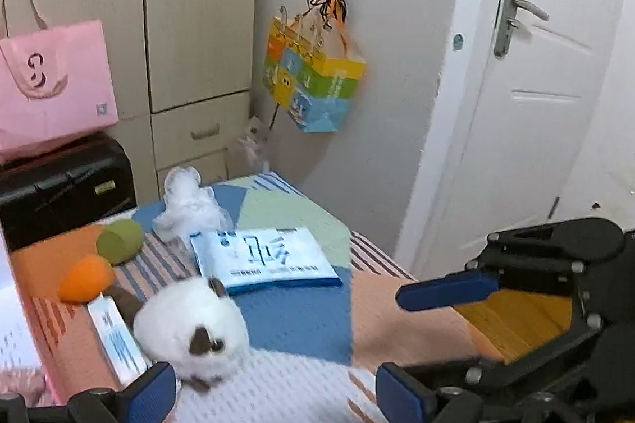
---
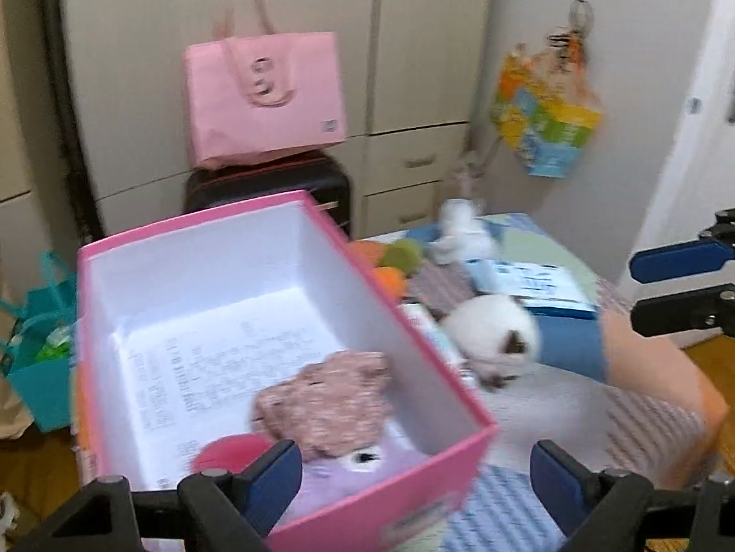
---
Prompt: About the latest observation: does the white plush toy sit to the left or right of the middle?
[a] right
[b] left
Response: [a] right

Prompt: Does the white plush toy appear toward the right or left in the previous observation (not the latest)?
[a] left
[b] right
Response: [a] left

